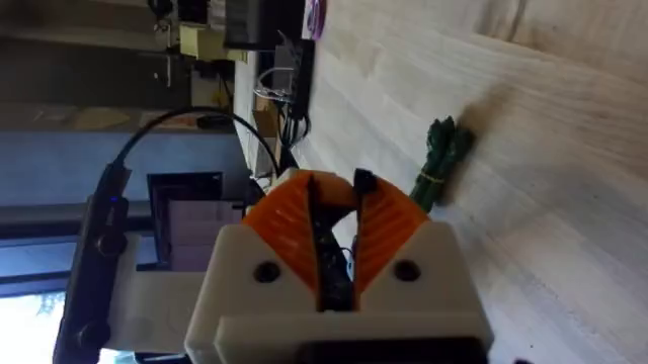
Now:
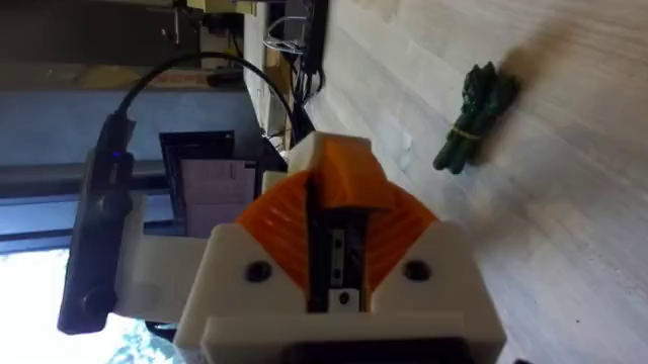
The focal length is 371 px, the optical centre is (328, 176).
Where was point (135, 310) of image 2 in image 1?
[129, 343]
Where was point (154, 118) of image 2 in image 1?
[143, 160]
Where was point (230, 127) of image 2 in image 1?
[218, 169]
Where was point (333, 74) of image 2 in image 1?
[318, 120]
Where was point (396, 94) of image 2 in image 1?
[373, 141]
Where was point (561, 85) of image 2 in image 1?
[506, 138]
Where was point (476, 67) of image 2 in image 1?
[436, 120]
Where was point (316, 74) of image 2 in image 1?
[302, 120]
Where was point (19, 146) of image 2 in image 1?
[2, 186]
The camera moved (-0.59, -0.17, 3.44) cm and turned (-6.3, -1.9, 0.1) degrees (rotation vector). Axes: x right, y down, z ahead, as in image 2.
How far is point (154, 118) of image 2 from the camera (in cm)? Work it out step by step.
Match in image 1: (143, 160)
Lens distortion: small
Corrected for the turn = (143, 160) rotated by (6.3, 1.9, -0.1) degrees = (156, 120)
Disparity in x = 156 - 154 = 2 px, too small to triangulate
Depth by eye ≈ 283.4 cm
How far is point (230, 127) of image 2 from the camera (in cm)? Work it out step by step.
Match in image 1: (218, 169)
Lens distortion: small
Corrected for the turn = (218, 169) rotated by (6.3, 1.9, -0.1) degrees = (230, 128)
Disparity in y = 128 - 127 = 1 px, too small to triangulate
Depth by eye ≈ 305.0 cm
